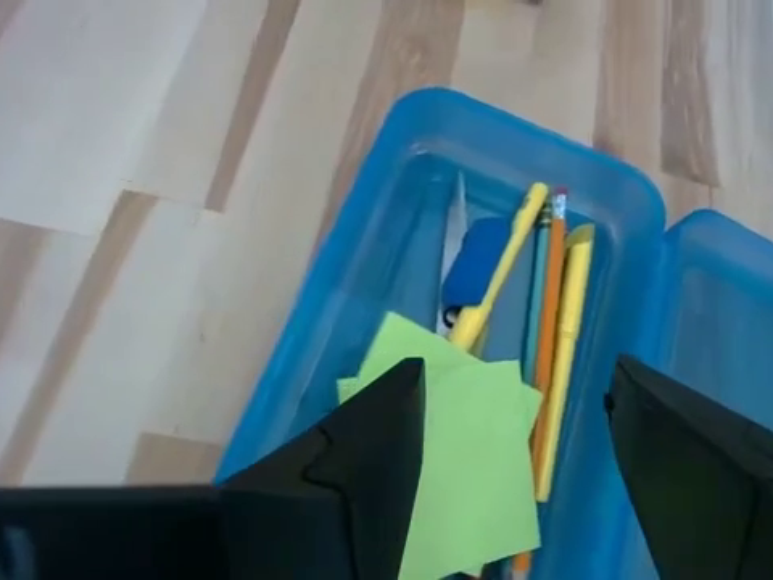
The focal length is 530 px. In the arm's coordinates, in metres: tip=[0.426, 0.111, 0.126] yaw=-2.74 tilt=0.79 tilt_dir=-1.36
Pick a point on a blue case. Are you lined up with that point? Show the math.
Blue case: pixel (348, 290)
Going straight down, the gripper lands at: (445, 444)
Offset right in the image: about -0.042 m
Offset up in the image: about 0.071 m
Image right, in the arm's axes = (cos(yaw), sin(yaw)) = (cos(-2.74), sin(-2.74)) = (-0.920, -0.391)
Image up, in the arm's axes = (-sin(yaw), cos(yaw)) = (0.391, -0.920)
Move = offset right * image right + offset up * image up = -0.042 * (-0.920, -0.391) + 0.071 * (0.391, -0.920) = (0.066, -0.049) m
New position = tip + move = (0.426, 0.111) + (0.066, -0.049) = (0.492, 0.062) m
Distance to move = sqrt(0.066^2 + (-0.049)^2) = 0.082 m
Lined up (within 0.02 m)? 0.082 >= 0.02, so no
